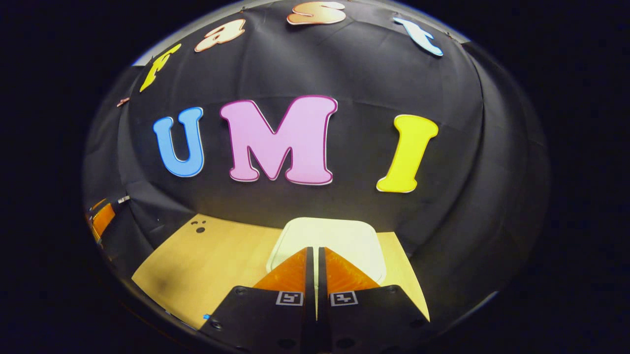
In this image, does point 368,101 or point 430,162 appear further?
point 430,162

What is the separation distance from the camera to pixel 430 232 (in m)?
0.587

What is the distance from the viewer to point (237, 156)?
451mm

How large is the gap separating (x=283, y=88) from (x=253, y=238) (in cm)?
66.9

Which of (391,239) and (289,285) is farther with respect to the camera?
(391,239)

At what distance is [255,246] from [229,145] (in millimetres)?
467

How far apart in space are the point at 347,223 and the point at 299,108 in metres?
0.343

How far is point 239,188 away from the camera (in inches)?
20.96

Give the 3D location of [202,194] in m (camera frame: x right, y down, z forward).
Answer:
(-0.503, 0.062, 0.569)

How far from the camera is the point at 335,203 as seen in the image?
21.58 inches

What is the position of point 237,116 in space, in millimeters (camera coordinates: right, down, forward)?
(-225, -215, 380)

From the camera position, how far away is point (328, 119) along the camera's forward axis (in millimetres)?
382

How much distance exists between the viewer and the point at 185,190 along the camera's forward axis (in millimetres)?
559

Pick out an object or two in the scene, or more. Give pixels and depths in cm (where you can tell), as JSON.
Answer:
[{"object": "wooden tabletop", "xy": [211, 260], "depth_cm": 45.4}, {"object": "pale garbage bin", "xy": [327, 238]}]

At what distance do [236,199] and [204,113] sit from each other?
392 millimetres

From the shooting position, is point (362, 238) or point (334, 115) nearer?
point (362, 238)

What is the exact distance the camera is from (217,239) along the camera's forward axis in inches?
23.08

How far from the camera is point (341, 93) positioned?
343 mm
